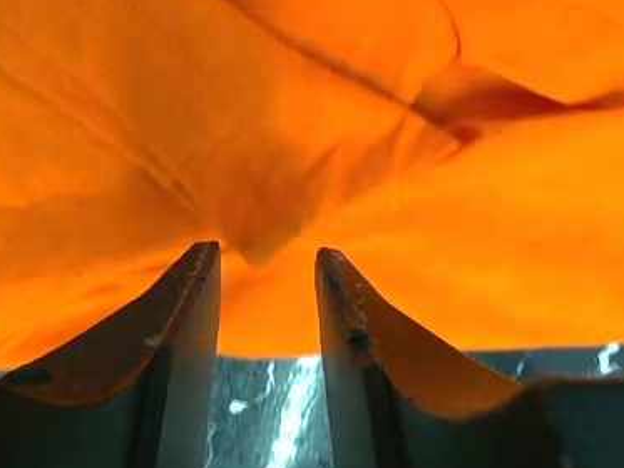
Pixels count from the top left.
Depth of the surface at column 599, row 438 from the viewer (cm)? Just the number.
3.4
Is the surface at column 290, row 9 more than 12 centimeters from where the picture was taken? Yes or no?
yes
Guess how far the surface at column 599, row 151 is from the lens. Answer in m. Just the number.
0.203
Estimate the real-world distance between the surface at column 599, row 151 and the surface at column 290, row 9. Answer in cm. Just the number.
11.2
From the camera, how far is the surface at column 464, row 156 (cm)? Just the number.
18.2
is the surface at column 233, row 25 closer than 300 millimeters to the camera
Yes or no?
yes
